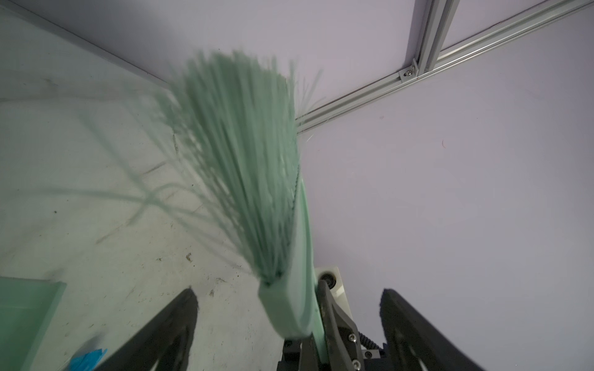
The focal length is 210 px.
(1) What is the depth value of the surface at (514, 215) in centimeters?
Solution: About 40.4 cm
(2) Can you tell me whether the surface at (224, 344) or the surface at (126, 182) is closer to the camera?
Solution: The surface at (126, 182)
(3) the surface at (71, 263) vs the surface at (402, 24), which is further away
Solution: The surface at (402, 24)
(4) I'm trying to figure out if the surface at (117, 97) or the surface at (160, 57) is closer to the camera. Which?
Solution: The surface at (117, 97)
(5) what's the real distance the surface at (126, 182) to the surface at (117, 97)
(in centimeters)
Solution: About 9.2 cm
